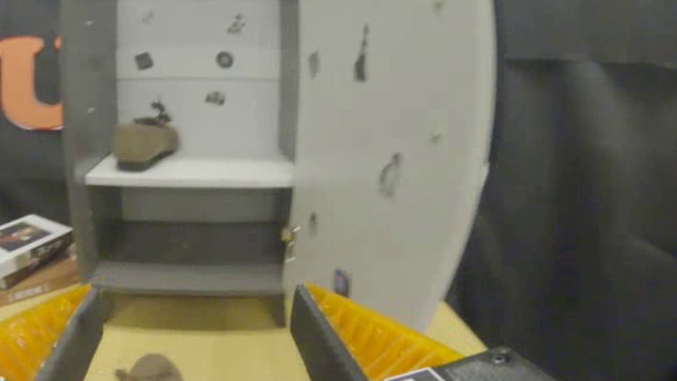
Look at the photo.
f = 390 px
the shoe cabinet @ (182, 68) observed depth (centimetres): 70.9
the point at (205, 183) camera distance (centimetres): 54.7
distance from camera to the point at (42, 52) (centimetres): 74.1
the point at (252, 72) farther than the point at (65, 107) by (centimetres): 34.0
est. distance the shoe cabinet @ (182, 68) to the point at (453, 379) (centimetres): 78.9
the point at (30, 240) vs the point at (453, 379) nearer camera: point at (453, 379)
